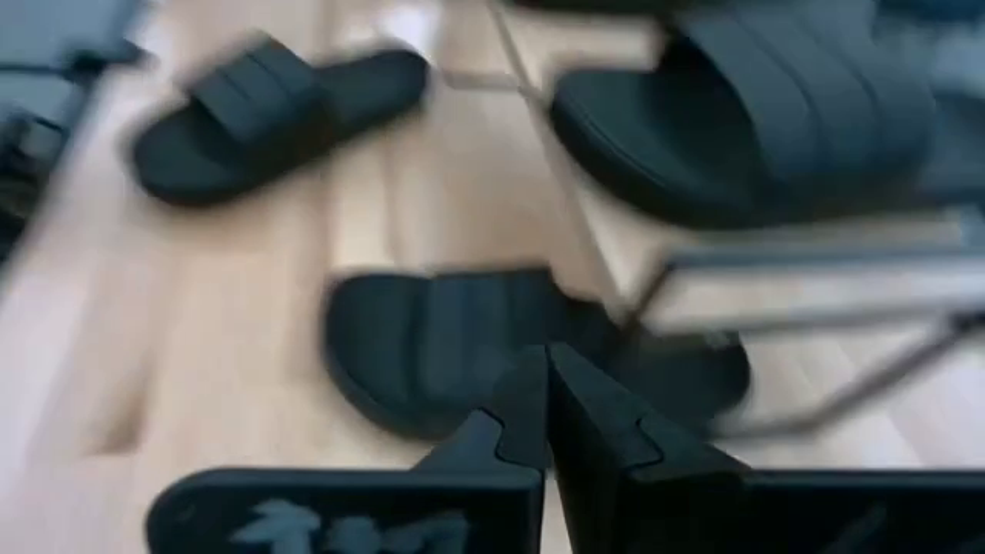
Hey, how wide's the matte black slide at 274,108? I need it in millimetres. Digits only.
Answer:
88
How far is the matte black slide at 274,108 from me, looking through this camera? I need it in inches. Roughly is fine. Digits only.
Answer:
14
